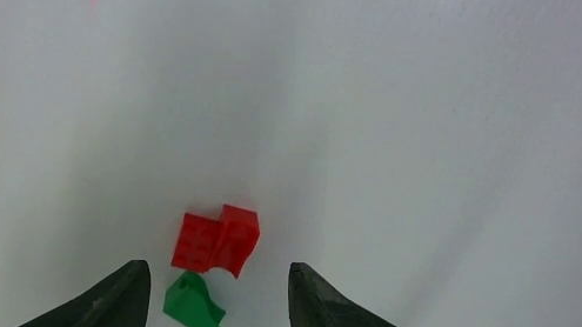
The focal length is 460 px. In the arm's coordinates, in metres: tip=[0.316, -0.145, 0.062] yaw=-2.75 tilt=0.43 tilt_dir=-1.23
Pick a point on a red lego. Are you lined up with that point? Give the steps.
Red lego: at (209, 244)
Spot straight below the gripper: (219, 196)
Offset right in the picture ≈ -0.005 m
Offset up in the picture ≈ -0.022 m
Picture right, in the arm's axes = (cos(yaw), sin(yaw)) = (cos(-2.75), sin(-2.75)) = (-0.924, -0.382)
Picture up, in the arm's axes = (-sin(yaw), cos(yaw)) = (0.382, -0.924)
Move = offset right · picture right + offset up · picture up = -0.005 · (-0.924, -0.382) + (-0.022) · (0.382, -0.924) = (-0.004, 0.022) m
Goal = tip + move = (0.316, -0.145) + (-0.004, 0.022) = (0.312, -0.123) m
Length of the move = √((-0.004)² + 0.022²) = 0.022 m
Lined up (within 0.02 m)? 0.022 ≥ 0.02, so no
